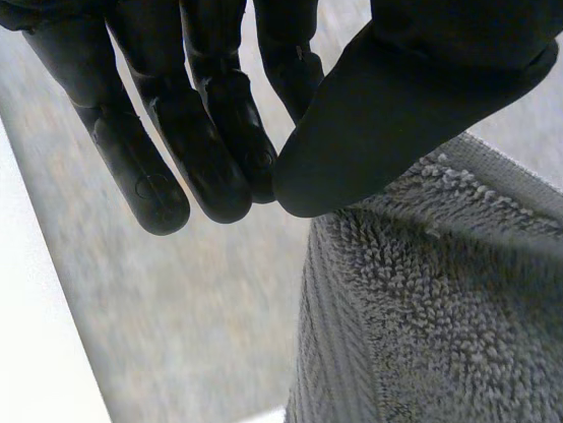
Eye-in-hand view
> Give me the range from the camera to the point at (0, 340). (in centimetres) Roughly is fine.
53 centimetres
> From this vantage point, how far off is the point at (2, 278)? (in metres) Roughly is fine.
0.59 metres
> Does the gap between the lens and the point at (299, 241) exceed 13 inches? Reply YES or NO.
YES
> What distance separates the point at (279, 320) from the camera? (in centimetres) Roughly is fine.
70 centimetres
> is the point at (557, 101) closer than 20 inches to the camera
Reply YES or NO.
NO
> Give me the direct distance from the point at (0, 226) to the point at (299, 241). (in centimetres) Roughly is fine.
49 centimetres
